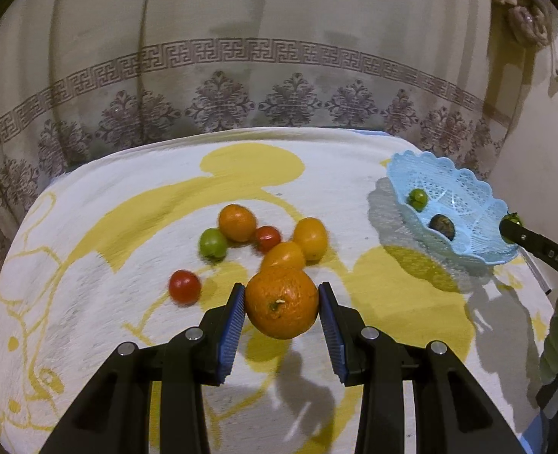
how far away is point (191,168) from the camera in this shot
32.1 cm from the camera.

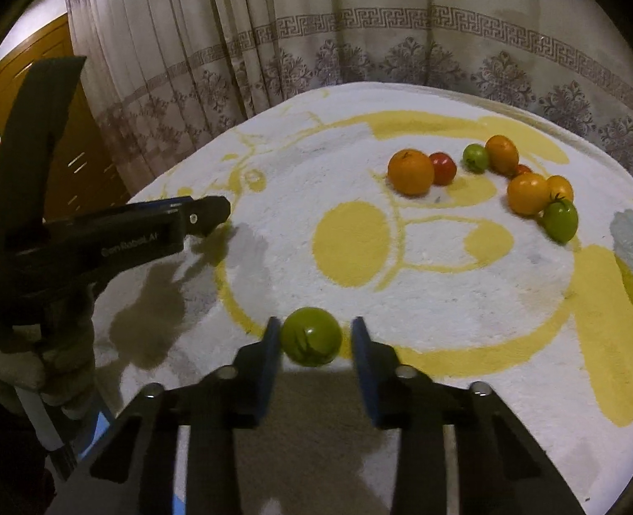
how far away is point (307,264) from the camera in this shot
16.2 cm from the camera.

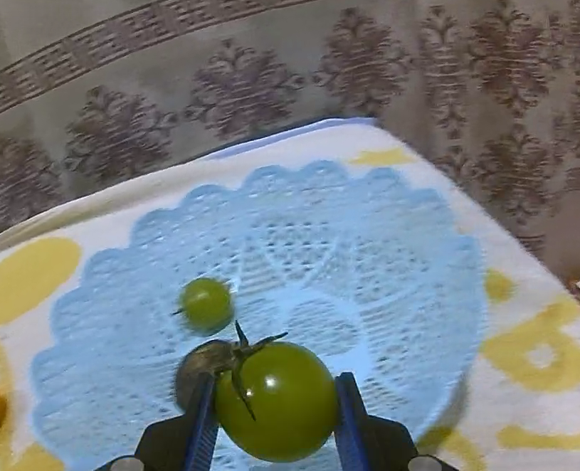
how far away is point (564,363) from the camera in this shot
17.2 cm from the camera.

